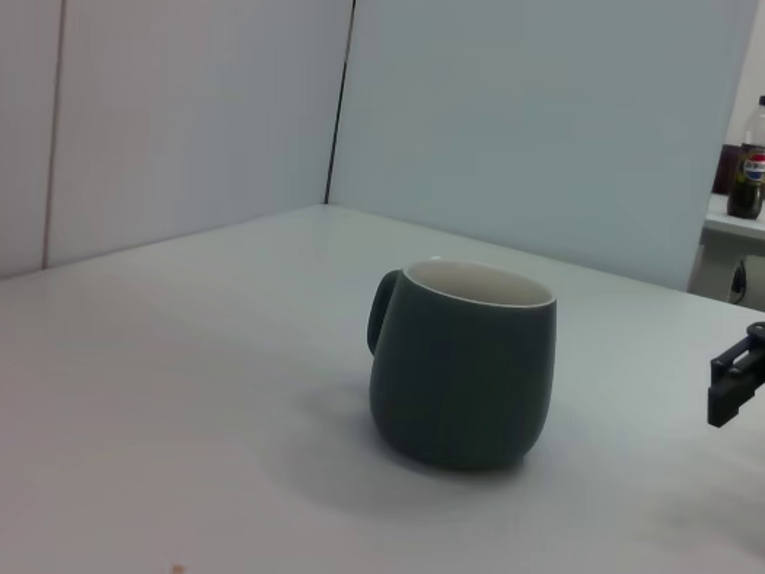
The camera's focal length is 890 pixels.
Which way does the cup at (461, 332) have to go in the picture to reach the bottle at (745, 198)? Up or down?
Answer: Up
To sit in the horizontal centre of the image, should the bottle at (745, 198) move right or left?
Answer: Left
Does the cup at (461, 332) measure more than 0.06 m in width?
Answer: Yes
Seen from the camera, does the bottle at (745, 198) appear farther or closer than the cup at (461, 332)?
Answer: Farther
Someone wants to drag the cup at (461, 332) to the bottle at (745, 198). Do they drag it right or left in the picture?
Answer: Right
